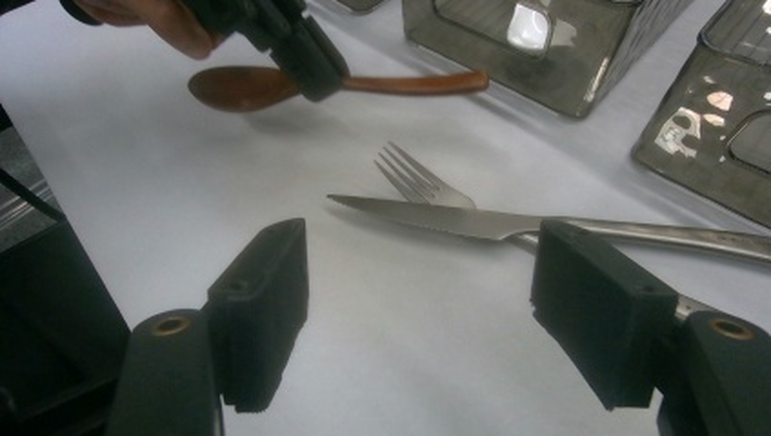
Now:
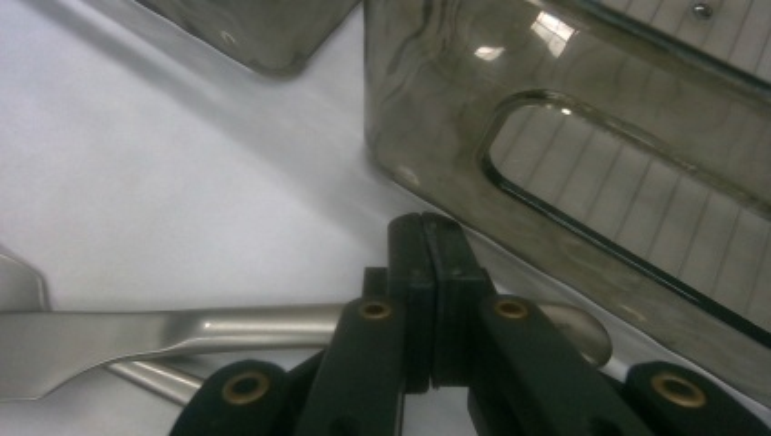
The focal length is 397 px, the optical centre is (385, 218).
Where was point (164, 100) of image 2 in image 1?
[514, 128]
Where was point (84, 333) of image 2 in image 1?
[507, 219]
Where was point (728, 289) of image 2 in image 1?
out of view
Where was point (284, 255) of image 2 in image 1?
[591, 201]
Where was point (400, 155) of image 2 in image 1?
[664, 153]
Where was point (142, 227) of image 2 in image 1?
[514, 183]
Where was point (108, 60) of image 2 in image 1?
[482, 109]
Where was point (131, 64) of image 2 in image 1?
[494, 111]
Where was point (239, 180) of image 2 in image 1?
[560, 166]
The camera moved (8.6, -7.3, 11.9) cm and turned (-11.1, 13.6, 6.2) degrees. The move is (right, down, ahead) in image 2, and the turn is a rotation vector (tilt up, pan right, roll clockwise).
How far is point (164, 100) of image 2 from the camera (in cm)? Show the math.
In image 1: (514, 128)
Lens distortion: small
With the camera's turn undone = (514, 128) rotated by (11.1, -13.6, -6.2) degrees = (406, 39)
Disparity in x = 406 - 164 = 242 px
Pixels from centre = 406 - 385 = 21 px
Depth = (focal length * move right - pixels from centre * move ahead) / disparity = (397 * 8.6 - 21 * 11.9) / 242 = (3414.2 - 249.9) / 242 = 3164.3 / 242 = 13.1 cm
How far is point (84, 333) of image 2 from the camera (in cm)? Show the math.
In image 1: (507, 219)
Lens distortion: small
With the camera's turn undone = (507, 219) rotated by (11.1, -13.6, -6.2) degrees = (406, 135)
Disparity in x = 406 - 84 = 322 px
Pixels from centre = 406 - 385 = 21 px
Depth = (focal length * move right - pixels from centre * move ahead) / disparity = (397 * 8.6 - 21 * 11.9) / 322 = (3414.2 - 249.9) / 322 = 3164.3 / 322 = 9.8 cm
